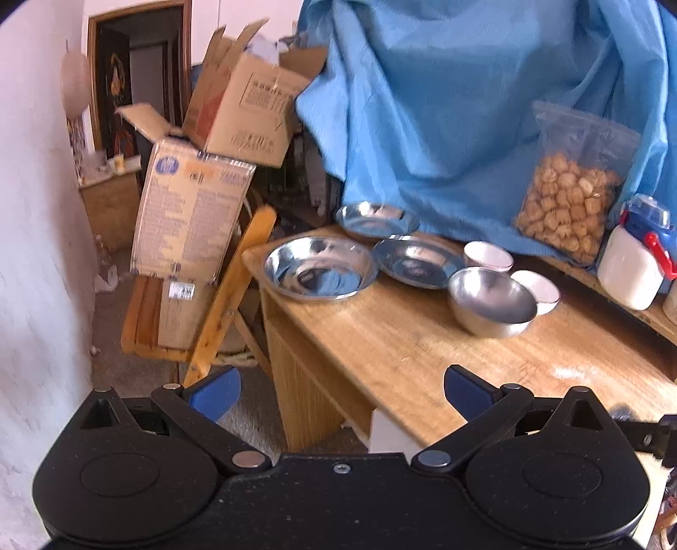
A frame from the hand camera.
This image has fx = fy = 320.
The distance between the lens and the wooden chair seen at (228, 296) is 69 centimetres.
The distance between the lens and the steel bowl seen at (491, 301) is 43 centimetres.
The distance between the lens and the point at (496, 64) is 33 centimetres.
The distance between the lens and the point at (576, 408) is 7 centimetres.
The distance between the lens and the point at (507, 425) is 7 centimetres.
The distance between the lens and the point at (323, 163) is 57 centimetres.
